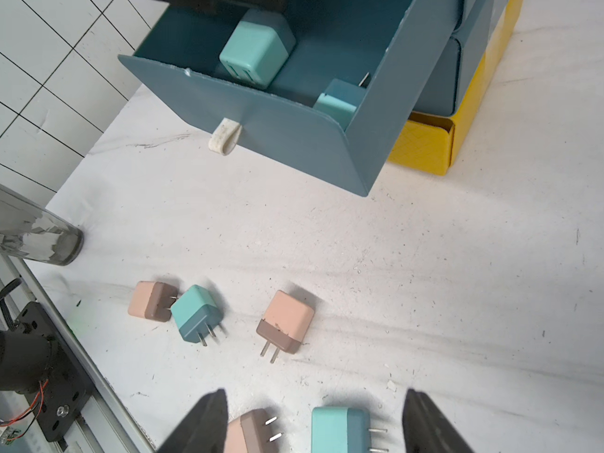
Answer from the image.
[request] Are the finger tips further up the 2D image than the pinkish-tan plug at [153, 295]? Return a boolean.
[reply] False.
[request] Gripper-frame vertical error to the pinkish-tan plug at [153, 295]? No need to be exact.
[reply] The gripper's vertical error to the pinkish-tan plug at [153, 295], expressed in its own frame, is 14 centimeters down.
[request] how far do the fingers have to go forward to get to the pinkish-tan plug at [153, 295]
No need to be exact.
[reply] In the pointing direction, the distance still to close between the jaws and the pinkish-tan plug at [153, 295] is 24 centimeters.
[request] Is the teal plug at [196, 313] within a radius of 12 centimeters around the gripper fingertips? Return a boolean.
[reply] False
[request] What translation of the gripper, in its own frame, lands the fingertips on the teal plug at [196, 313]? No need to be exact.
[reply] The hand-frame displacement from the fingertips to the teal plug at [196, 313] is 13 centimeters to the left, 14 centimeters down and 20 centimeters forward.
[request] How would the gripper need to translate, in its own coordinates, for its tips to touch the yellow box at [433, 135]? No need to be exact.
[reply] For the jaws to reach the yellow box at [433, 135], they need to travel 11 centimeters to the right, 3 centimeters up and 23 centimeters forward.
